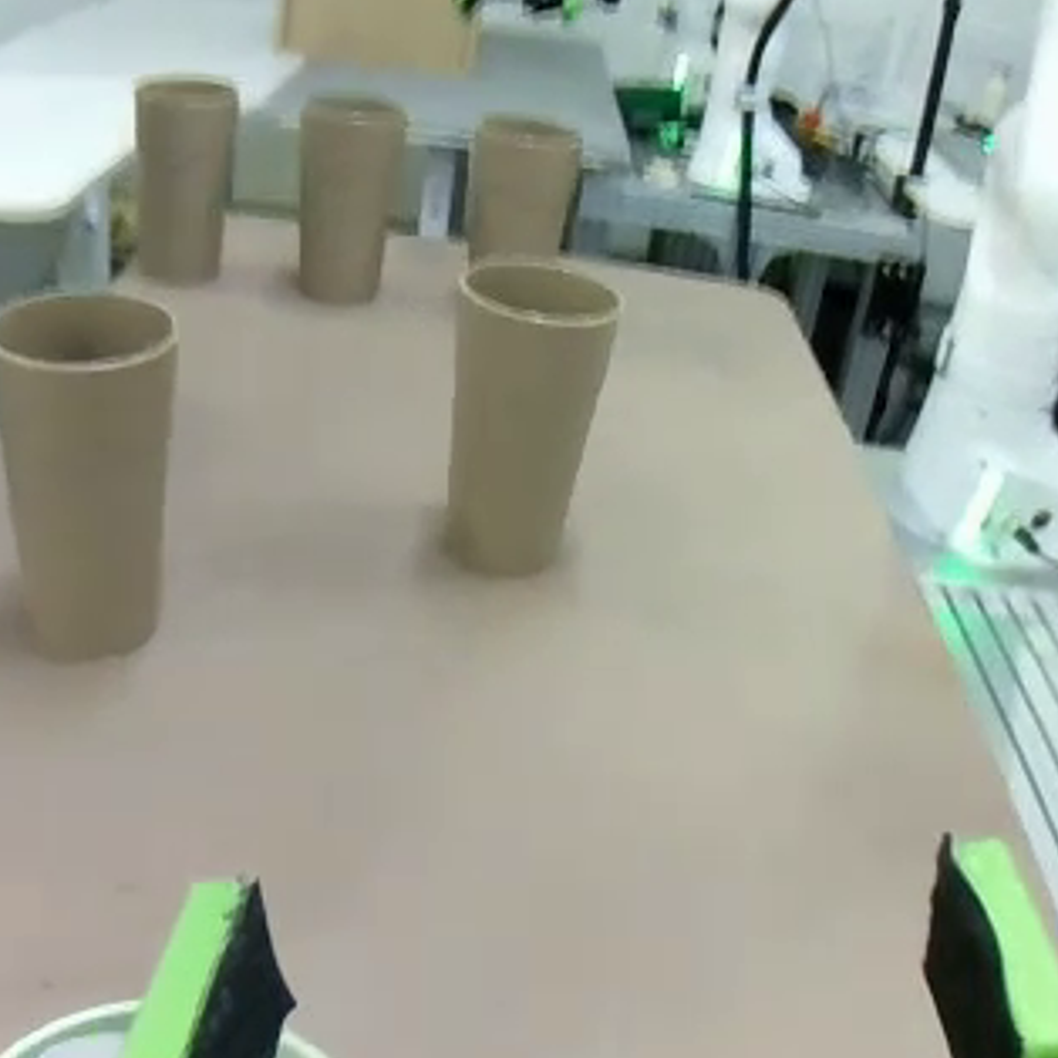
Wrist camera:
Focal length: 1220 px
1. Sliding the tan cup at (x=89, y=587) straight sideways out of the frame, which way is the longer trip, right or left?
right
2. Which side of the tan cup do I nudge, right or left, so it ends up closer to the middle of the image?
left
